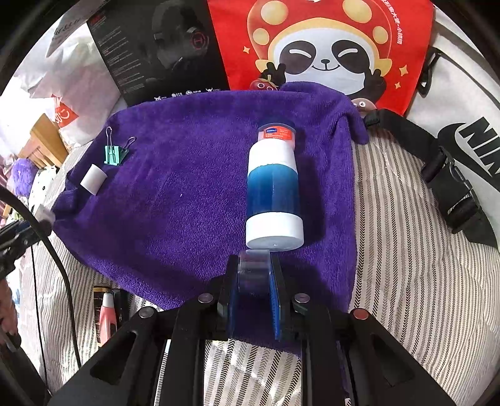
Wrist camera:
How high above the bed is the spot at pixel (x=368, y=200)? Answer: 0 mm
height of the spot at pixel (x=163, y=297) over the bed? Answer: 36 mm
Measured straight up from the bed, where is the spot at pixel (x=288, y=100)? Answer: 34 mm
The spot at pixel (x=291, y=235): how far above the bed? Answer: 36 mm
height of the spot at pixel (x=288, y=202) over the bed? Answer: 37 mm
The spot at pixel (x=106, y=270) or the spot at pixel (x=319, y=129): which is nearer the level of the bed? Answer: The spot at pixel (x=319, y=129)
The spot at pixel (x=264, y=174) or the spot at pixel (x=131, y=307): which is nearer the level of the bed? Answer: The spot at pixel (x=131, y=307)
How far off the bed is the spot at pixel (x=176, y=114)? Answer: 20 mm
